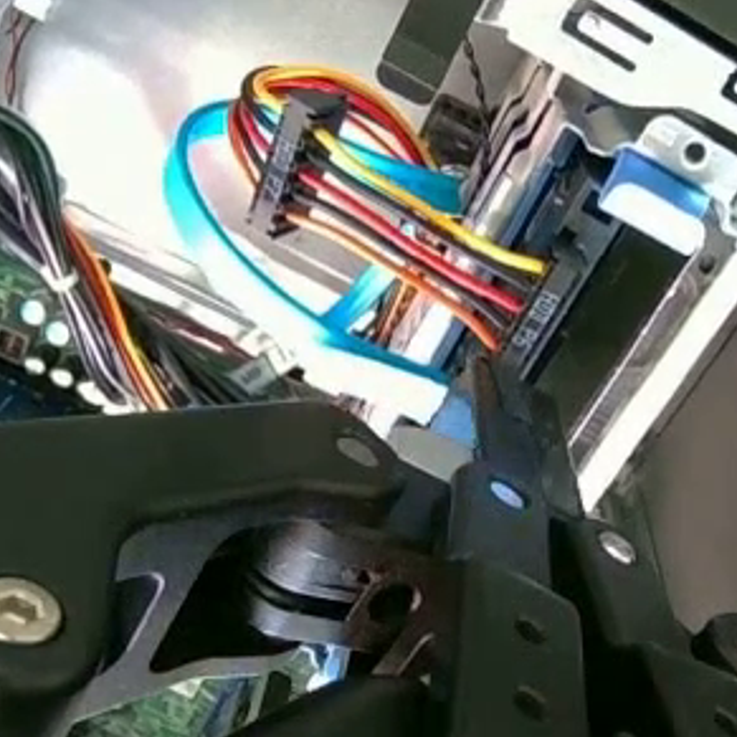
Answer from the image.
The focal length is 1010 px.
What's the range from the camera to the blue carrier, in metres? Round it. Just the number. 0.15
